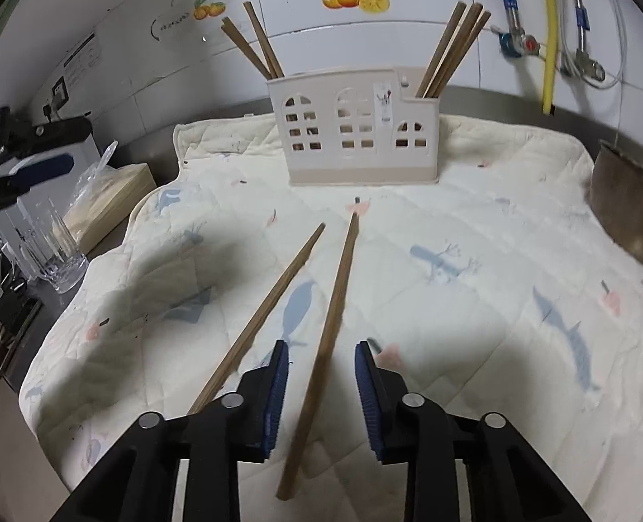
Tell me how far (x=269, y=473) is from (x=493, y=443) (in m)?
0.11

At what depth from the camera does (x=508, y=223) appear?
236 mm

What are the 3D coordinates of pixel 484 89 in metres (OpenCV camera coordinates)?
(0.257, -0.278, 0.324)

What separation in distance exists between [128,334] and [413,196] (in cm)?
31.9

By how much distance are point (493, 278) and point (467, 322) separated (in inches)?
2.06

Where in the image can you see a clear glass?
(55,252)

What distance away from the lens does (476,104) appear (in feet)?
1.08

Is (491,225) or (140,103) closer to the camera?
(491,225)

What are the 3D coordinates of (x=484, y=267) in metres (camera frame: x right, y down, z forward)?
(0.131, 0.003, 0.197)

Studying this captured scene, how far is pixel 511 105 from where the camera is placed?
1.010 ft

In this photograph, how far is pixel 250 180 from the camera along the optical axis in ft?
1.29

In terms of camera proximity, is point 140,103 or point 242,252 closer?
point 242,252

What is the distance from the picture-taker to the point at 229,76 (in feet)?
1.30

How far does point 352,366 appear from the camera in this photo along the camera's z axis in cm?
15.4

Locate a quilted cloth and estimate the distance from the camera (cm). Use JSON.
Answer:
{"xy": [456, 288], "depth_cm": 18.6}

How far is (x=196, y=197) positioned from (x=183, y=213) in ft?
0.15

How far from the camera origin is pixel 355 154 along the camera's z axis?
0.31 meters

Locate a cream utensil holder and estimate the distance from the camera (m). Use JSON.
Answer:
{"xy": [356, 130], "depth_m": 0.287}

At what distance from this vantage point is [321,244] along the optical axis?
249 millimetres

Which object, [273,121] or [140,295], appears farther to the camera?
[273,121]
